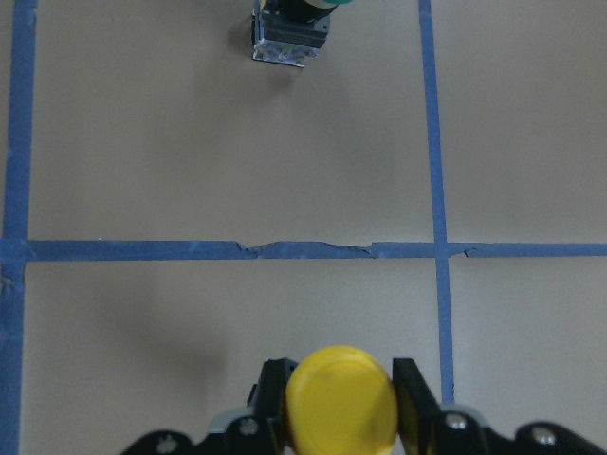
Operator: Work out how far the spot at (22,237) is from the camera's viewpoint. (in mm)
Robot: 203 mm
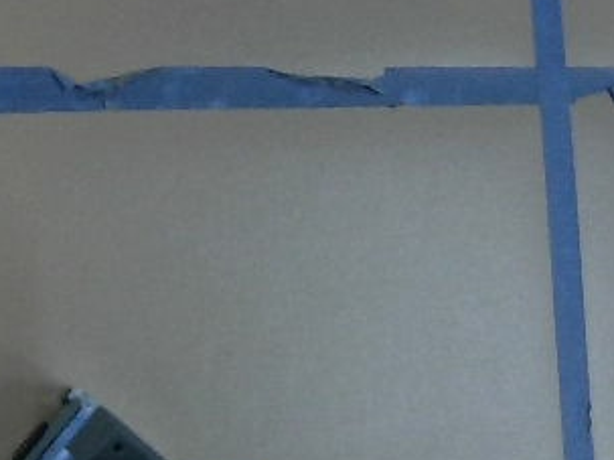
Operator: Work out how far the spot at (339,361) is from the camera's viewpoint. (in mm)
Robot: 229 mm
